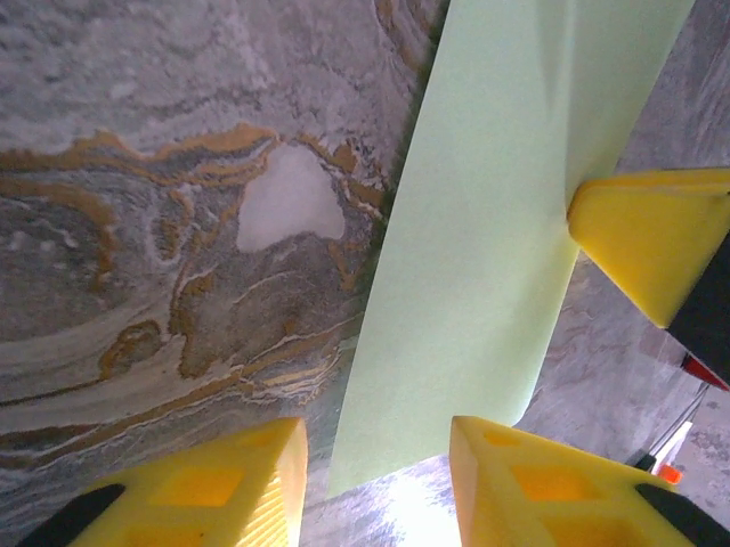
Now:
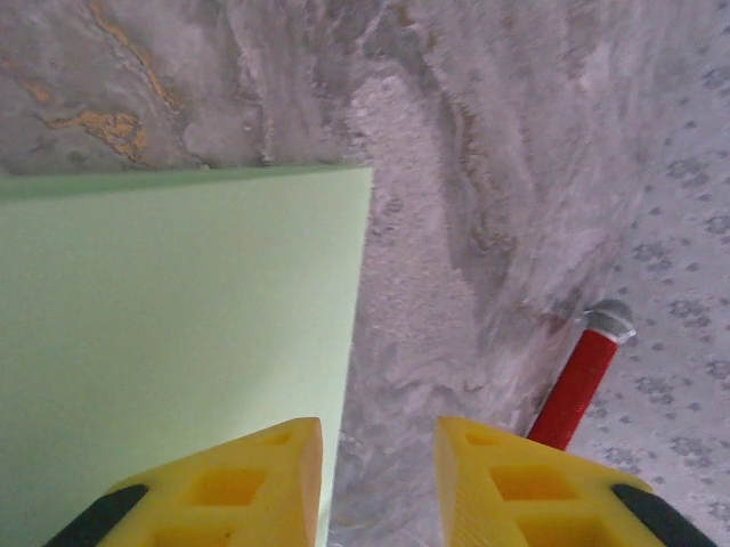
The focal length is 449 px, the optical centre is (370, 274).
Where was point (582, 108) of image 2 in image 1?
out of view
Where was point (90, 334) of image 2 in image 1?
out of view
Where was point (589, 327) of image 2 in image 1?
out of view
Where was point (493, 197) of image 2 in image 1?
out of view
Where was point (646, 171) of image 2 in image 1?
out of view
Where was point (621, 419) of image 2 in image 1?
out of view
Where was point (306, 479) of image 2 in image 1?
on the gripper
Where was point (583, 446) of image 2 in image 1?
out of view
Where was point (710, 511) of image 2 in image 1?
out of view
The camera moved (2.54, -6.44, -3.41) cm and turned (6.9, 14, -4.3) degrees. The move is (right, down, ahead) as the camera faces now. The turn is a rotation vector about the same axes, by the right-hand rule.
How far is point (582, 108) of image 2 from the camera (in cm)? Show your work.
In image 1: out of view, so can't triangulate
Depth ≈ 25.3 cm
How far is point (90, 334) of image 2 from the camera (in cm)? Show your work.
In image 1: out of view, so can't triangulate
Depth ≈ 7.2 cm
